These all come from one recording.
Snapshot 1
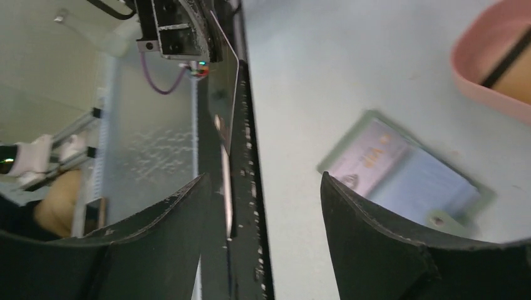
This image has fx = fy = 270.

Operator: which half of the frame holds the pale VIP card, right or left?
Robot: right
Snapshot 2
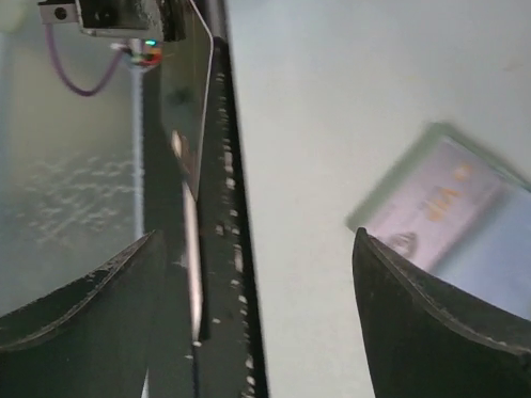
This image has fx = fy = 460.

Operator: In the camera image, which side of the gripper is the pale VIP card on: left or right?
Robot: right
